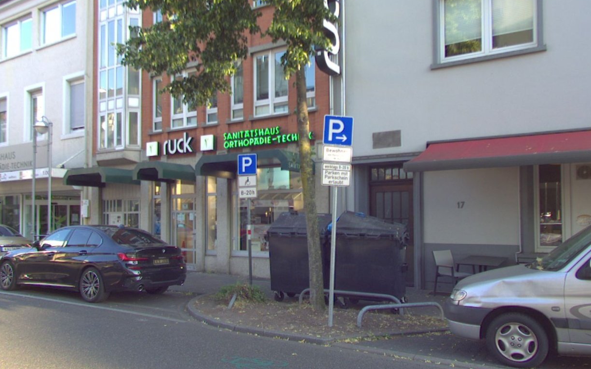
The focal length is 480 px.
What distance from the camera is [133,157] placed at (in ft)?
47.3

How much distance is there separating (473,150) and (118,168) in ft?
34.8

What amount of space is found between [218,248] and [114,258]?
177 inches

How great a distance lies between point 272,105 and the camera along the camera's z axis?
12364mm

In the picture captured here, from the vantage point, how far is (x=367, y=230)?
676 centimetres

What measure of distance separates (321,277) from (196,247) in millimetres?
6417

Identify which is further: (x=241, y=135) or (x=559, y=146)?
(x=241, y=135)

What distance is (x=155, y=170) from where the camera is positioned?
13085 millimetres

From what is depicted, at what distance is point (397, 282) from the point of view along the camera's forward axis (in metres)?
7.87

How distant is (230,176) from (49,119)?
873 cm

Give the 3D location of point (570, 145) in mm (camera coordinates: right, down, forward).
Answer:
(4267, -580, 7816)

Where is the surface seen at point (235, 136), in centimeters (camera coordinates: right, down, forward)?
(-160, -121, 1255)

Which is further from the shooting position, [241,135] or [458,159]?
[241,135]

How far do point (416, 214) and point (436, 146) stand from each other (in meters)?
1.54

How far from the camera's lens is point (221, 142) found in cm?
1297

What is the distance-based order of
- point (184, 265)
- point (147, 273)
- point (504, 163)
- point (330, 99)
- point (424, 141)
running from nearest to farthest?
point (504, 163), point (147, 273), point (184, 265), point (424, 141), point (330, 99)

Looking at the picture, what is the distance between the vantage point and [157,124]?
48.5 ft

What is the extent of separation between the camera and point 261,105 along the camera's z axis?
1256 centimetres

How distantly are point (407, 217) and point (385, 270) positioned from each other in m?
3.09

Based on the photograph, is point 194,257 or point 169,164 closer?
point 169,164

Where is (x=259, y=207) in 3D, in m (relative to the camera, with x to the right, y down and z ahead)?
(-1.48, 0.92, 19.28)

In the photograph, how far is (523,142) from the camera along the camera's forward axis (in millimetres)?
8828

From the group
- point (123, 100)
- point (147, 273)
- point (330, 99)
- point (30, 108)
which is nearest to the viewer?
point (147, 273)
